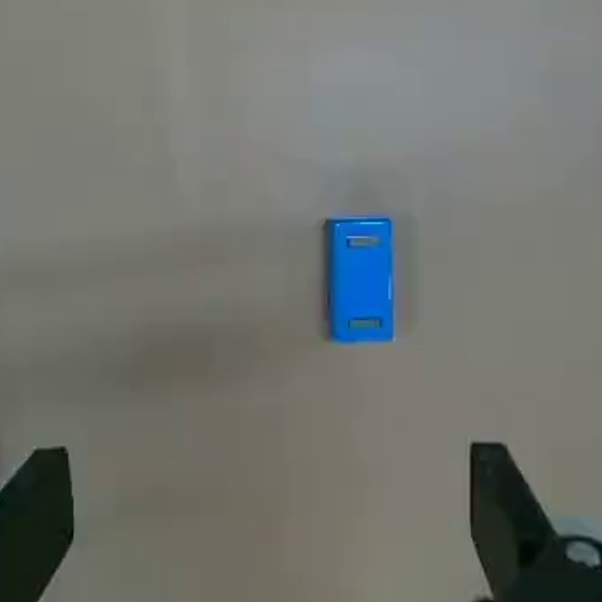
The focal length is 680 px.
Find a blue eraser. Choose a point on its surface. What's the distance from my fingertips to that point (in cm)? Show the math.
Where the fingertips would meet: at (276, 448), depth: about 15.6 cm
Blue eraser: at (363, 280), depth: about 59.0 cm
Forward = object depth - fingertip depth = 59.0 - 15.6 = 43.4 cm
Right of the fingertips: about 5.1 cm
Down from the fingertips: about 0.6 cm
Straight-line distance = sqrt(forward^2 + right^2 + down^2) = sqrt(43.4^2 + 5.1^2 + 0.6^2) = 43.7 cm
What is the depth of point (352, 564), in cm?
64.5
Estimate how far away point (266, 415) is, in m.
0.627
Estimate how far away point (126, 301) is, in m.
0.610
